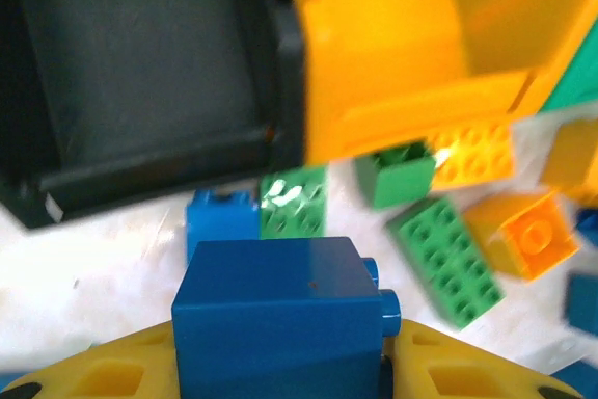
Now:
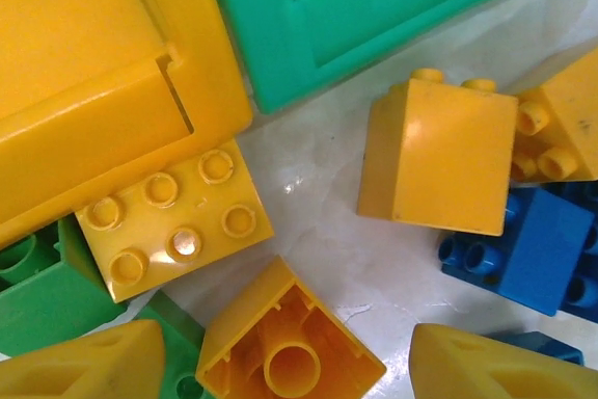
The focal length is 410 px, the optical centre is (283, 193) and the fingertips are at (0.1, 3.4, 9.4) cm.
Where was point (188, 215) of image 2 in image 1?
[479, 153]
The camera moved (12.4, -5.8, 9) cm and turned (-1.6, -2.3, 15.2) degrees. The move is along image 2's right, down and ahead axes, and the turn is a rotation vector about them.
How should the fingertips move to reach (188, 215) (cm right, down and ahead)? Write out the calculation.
Match in image 1: (479, 153)
Lens distortion: small
With the camera's turn undone = (479, 153) rotated by (1.6, 2.3, -15.2) degrees = (481, 87)
Disparity in x = 481 - 188 = 293 px
Pixels from centre = 481 - 283 = 198 px
Depth = (focal length * move right - pixels from centre * move ahead) / disparity = (410 * 12.4 - 198 * 9) / 293 = (5084 - 1782) / 293 = 3302 / 293 = 11.3 cm
Right of the camera = (x - centre x) * depth / focal length = (188 - 283) * 11.3 / 410 = -2.6 cm
Down from the camera = (y - centre y) * depth / focal length = (215 - 193) * 11.3 / 410 = 0.6 cm
Offset = (right, down, depth) - fingertips = (-2.6, 0.6, 11.3) - (0.1, 3.4, 9.4) = (-2.7, -2.8, 1.9) cm
Between the fingers? no
